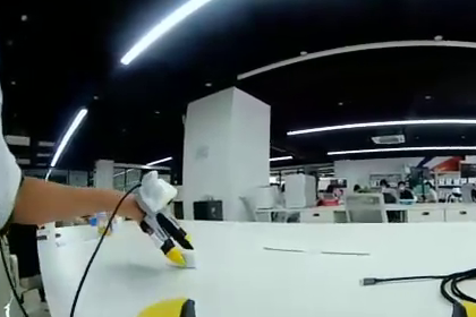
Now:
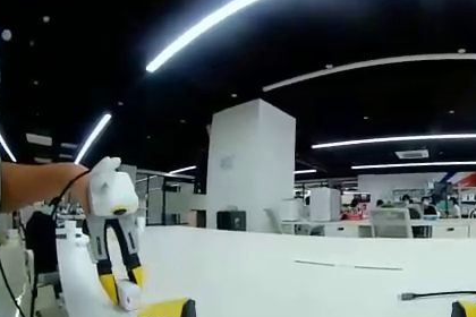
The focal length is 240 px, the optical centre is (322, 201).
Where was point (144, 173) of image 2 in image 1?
[121, 167]
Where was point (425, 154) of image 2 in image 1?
[401, 139]
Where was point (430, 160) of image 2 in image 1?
[406, 145]
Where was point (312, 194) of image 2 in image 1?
[287, 181]
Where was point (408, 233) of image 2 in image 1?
[383, 218]
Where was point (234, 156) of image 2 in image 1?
[209, 146]
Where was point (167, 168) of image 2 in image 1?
[143, 160]
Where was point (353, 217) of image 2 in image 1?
[328, 203]
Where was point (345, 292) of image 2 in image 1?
[309, 278]
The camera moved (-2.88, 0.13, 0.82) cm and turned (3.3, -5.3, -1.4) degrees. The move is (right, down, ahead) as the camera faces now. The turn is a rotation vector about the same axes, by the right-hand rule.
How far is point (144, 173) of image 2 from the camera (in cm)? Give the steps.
Match in image 1: (121, 167)
Lens distortion: too large to triangulate
Depth ≈ 534.2 cm
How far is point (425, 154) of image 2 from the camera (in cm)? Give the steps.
Match in image 1: (401, 139)
Lens distortion: too large to triangulate
Depth ≈ 514.5 cm
